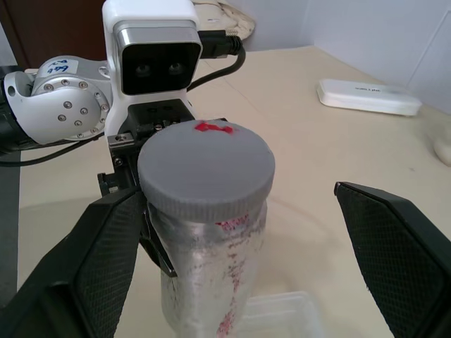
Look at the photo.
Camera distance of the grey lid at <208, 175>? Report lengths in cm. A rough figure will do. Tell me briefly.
Roughly 9 centimeters.

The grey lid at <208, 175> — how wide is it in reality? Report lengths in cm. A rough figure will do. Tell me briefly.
About 5 centimeters, judging by the image.

